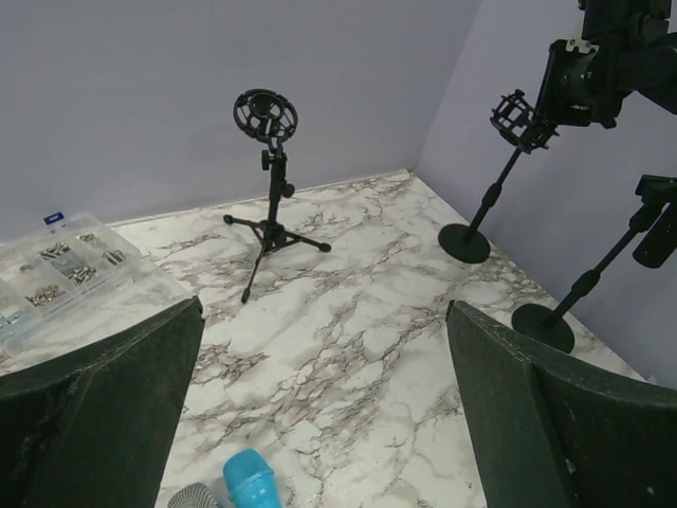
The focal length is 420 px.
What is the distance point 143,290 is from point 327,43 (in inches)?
19.51

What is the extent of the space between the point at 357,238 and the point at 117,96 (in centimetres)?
45.0

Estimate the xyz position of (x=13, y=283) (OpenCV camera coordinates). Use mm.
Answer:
(-443, 32, 552)

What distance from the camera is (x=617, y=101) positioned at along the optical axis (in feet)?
1.452

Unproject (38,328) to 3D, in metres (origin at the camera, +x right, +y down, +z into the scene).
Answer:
(-0.384, 0.088, 0.519)

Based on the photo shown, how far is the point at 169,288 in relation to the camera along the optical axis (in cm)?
61.6

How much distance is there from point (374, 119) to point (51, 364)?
33.71 inches

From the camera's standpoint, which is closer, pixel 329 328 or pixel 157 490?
pixel 157 490

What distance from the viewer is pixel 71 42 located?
19.70 inches

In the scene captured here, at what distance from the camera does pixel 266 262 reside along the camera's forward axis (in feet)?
2.285

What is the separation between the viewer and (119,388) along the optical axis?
0.312 feet

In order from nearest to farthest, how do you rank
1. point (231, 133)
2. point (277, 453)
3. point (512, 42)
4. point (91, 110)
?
point (277, 453) → point (91, 110) → point (231, 133) → point (512, 42)

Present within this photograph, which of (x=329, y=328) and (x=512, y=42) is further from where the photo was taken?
(x=512, y=42)

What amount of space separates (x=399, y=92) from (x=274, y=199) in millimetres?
415

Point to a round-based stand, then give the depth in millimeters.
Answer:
[592,280], 624 millimeters

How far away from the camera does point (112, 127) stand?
0.590 metres

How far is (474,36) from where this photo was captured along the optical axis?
2.787ft

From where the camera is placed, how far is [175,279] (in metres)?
0.630
